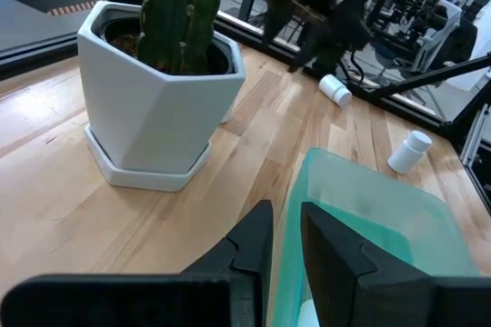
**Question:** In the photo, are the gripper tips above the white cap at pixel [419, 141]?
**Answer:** no

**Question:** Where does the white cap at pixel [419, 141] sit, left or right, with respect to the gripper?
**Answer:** right

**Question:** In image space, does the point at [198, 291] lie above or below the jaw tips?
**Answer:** below

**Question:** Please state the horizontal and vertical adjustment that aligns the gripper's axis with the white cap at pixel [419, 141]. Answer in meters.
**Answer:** right 0.239 meters, down 0.067 meters

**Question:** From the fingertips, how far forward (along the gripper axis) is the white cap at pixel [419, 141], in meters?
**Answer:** 0.359 meters

